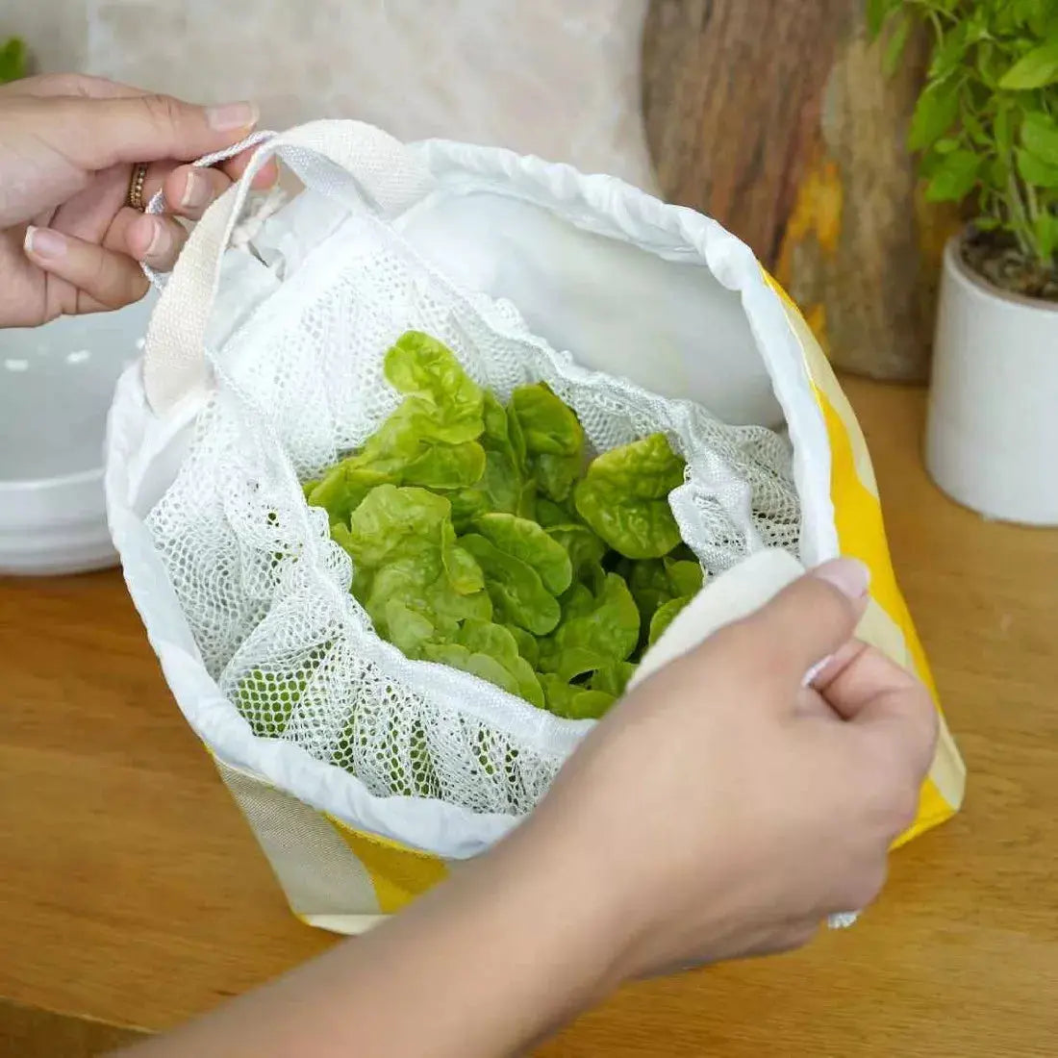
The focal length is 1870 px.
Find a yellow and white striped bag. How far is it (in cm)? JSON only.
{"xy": [506, 325], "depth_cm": 64.7}
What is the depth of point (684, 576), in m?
0.63
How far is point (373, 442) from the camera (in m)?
0.65
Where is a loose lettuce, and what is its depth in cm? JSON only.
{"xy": [504, 541], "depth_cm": 63.7}
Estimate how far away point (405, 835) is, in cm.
51.8
